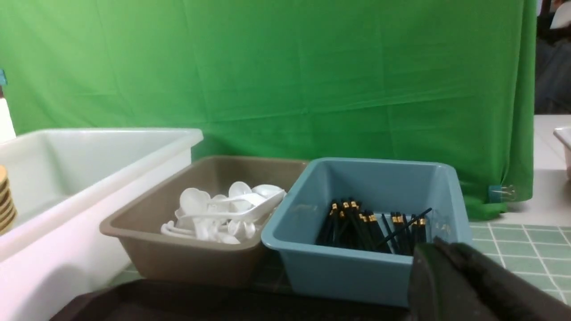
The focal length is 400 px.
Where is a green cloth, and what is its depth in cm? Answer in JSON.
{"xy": [285, 80], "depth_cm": 71.5}
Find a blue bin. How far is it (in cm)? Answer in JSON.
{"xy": [339, 267], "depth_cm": 44.3}
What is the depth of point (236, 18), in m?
0.70
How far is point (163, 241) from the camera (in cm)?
47.7
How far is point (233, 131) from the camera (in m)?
0.78
